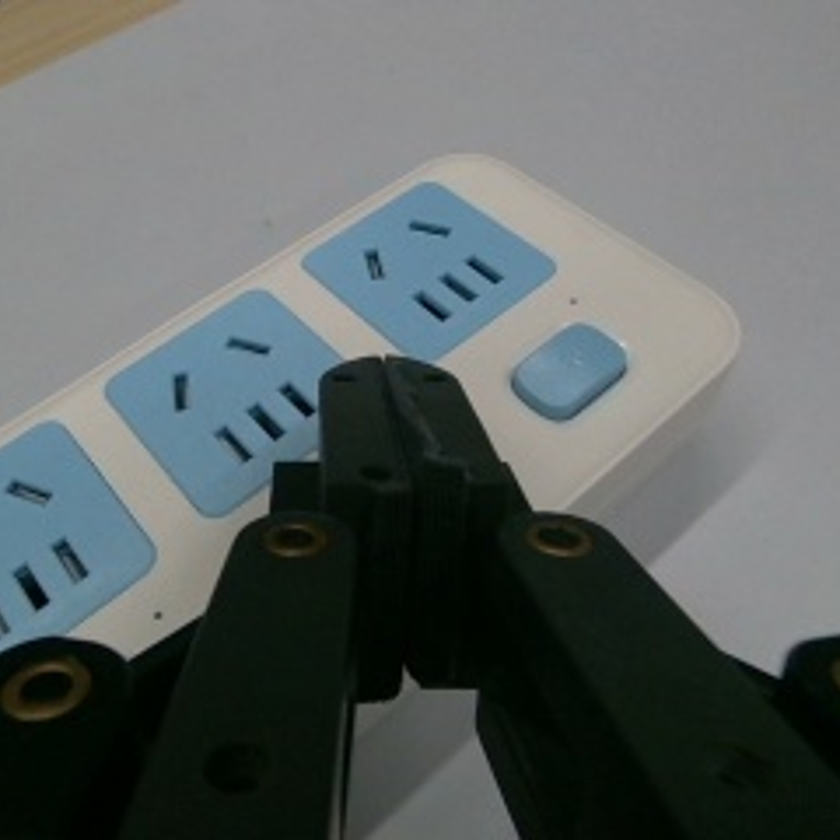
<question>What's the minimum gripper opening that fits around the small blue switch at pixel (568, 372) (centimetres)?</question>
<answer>1.2 cm</answer>
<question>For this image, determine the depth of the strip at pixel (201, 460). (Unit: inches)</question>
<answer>4.6 in</answer>
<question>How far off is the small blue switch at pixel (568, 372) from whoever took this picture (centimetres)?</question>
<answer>11.9 cm</answer>
